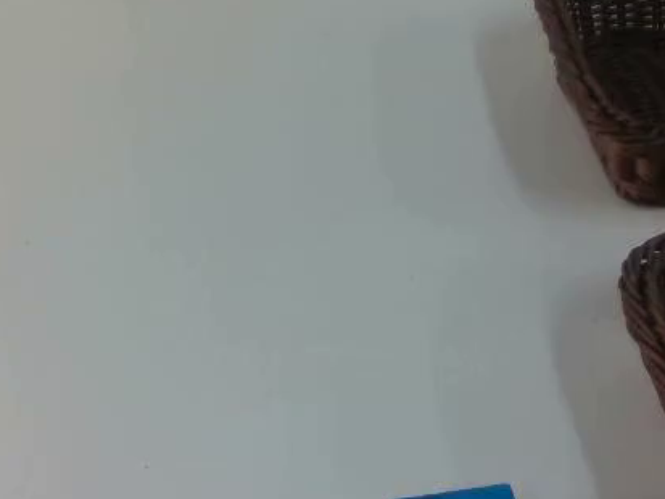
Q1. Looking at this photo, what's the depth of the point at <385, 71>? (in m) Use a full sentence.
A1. The point at <385, 71> appears at a camera distance of 0.669 metres.

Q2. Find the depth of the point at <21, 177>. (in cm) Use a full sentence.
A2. The point at <21, 177> lies at roughly 60.1 centimetres from the camera.

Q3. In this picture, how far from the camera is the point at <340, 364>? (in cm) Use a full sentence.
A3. The z-distance from the camera to the point at <340, 364> is 49.5 centimetres.

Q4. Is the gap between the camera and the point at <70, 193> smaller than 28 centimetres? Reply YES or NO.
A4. NO

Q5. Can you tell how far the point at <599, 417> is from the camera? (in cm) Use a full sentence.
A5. The range from the camera to the point at <599, 417> is 47.0 centimetres.

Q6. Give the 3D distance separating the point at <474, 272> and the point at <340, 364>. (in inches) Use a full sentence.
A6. A straight line from the point at <474, 272> to the point at <340, 364> would be 3.8 inches long.

